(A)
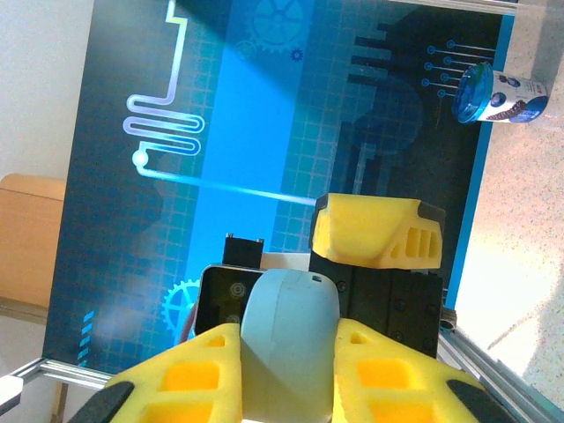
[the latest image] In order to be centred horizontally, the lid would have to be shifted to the left.
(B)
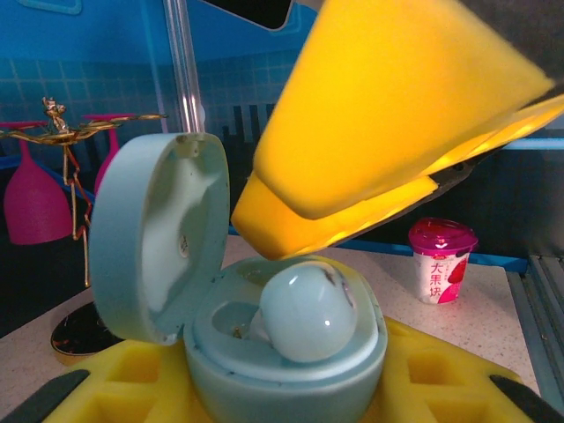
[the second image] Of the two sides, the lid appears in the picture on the right.
